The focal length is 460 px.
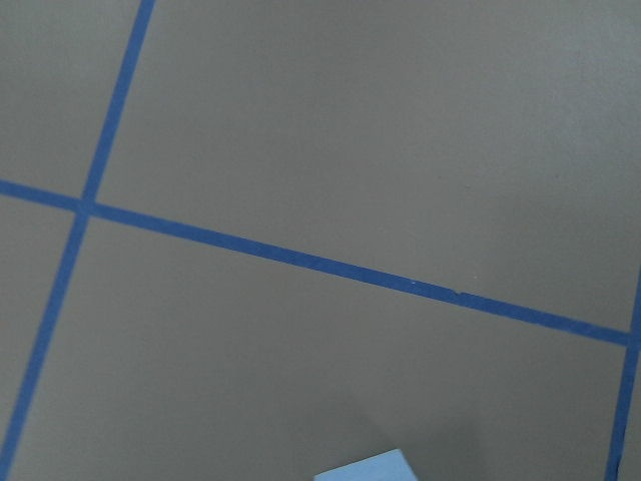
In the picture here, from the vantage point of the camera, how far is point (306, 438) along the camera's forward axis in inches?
12.54

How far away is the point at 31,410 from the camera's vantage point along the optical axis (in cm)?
31.3

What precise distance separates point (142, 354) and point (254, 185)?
14.0 centimetres

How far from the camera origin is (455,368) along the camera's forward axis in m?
0.33

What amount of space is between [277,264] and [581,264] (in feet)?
0.72

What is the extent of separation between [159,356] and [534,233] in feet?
0.92

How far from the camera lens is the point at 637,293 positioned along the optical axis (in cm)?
33.6

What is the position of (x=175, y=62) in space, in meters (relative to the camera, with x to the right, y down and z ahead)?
(-0.105, -0.131, 0.339)

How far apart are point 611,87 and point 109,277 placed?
0.39m

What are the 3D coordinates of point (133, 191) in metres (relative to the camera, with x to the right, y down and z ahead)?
(-0.132, -0.036, 0.329)

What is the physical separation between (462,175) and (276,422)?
0.22 metres

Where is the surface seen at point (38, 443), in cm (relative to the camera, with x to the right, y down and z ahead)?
(-19.0, 13.5, 31.1)

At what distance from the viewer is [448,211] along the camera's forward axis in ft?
1.10

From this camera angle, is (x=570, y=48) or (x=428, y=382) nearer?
(x=428, y=382)

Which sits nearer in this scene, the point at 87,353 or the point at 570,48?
the point at 87,353

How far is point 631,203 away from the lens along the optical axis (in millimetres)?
342

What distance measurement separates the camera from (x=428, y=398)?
32.4 centimetres

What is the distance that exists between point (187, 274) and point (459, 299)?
0.19 m

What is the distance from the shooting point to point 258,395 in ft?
1.05

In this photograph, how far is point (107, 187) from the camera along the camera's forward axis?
1.078ft
